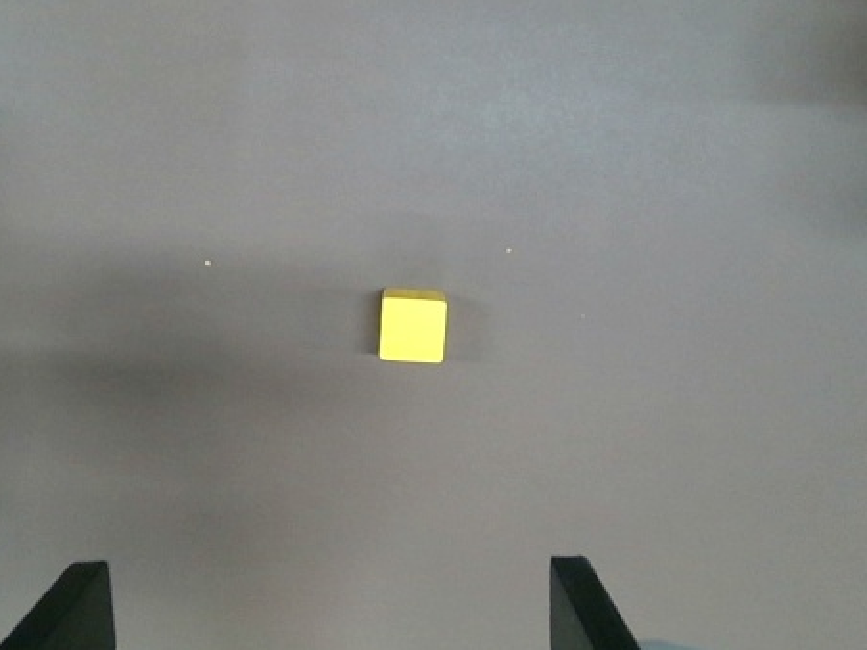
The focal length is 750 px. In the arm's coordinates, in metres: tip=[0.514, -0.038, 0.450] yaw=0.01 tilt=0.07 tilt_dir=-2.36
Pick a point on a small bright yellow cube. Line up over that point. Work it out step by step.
Small bright yellow cube: pixel (411, 313)
Going straight down, the gripper lands at: (388, 290)
Gap right in the image ≈ 0.018 m
Gap up in the image ≈ -0.015 m
Image right, in the arm's axes = (cos(yaw), sin(yaw)) = (cos(0.01), sin(0.01)) = (1.000, 0.010)
Image up, in the arm's axes = (-sin(yaw), cos(yaw)) = (-0.010, 1.000)
Move = gap right × image right + gap up × image up = 0.018 × (1.000, 0.010) + (-0.015) × (-0.010, 1.000) = (0.018, -0.015) m
New position = tip + move = (0.514, -0.038) + (0.018, -0.015) = (0.532, -0.053) m
Length of the move = √(0.018² + (-0.015)²) = 0.023 m
Lined up to begin with (within 0.02 m)? 0.023 ≥ 0.02, so no
